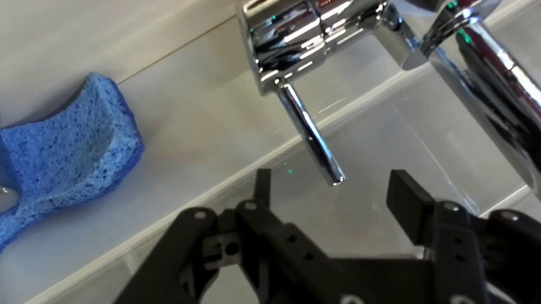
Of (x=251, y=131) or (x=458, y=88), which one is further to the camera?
(x=251, y=131)

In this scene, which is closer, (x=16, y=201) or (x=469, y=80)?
(x=469, y=80)

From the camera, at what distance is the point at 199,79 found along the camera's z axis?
0.216m

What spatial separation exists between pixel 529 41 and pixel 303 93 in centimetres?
16.2

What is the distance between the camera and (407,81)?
0.213 m

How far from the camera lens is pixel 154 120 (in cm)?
21.1

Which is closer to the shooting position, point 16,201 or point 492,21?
point 16,201

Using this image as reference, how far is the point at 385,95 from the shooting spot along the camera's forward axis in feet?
0.695

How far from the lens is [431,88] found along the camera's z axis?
21.2 cm

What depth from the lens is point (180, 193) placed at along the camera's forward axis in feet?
0.662

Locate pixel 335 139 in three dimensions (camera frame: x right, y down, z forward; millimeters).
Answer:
(42, -9, 209)

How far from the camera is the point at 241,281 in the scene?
194 millimetres

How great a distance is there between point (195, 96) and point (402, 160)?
0.146 meters

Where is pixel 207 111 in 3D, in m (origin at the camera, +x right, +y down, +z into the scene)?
(-0.044, -0.029, 0.211)

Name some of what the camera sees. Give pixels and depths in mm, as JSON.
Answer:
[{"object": "blue sponge", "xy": [80, 147], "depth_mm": 182}, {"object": "thin lever", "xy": [312, 135], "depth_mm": 162}]

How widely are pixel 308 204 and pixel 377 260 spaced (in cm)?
10.7

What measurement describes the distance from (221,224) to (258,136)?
99 millimetres

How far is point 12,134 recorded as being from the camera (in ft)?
0.632
